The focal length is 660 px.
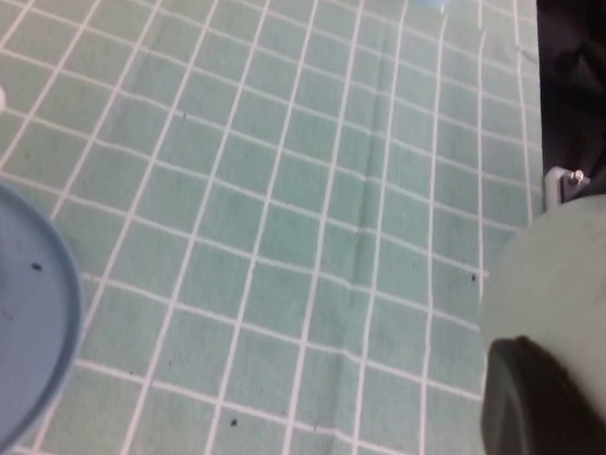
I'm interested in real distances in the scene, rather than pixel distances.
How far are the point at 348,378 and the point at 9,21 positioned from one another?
1.030 feet

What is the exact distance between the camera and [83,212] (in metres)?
0.374

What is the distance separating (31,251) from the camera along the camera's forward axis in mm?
348

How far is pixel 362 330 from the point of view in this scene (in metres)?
0.392

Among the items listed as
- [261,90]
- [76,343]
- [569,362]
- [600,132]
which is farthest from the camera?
[600,132]

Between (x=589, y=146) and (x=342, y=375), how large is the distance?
4.714 ft

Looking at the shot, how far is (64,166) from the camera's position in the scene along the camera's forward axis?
1.268 ft

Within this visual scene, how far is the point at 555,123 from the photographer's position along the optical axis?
162.5 centimetres

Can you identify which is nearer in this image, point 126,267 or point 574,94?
point 126,267

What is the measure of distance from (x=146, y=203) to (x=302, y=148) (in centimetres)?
12.1

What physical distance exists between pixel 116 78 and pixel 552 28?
149.3 cm

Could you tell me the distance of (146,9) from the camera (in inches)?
18.99

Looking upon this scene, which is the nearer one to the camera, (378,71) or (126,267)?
(126,267)

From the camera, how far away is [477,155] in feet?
1.693

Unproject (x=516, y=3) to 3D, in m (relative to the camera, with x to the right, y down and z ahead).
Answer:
(0.209, -0.220, 0.659)

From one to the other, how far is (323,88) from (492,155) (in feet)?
0.467

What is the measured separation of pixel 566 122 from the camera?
1638mm

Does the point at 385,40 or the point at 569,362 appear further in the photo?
the point at 385,40

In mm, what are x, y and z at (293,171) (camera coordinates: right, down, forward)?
(-6, -37, 444)

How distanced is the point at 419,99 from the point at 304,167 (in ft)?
0.444

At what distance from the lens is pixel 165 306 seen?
0.359m

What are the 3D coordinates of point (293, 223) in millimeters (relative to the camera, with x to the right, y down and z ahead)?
(-6, -3, 420)

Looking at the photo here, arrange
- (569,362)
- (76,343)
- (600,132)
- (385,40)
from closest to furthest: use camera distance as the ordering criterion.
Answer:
(569,362) < (76,343) < (385,40) < (600,132)
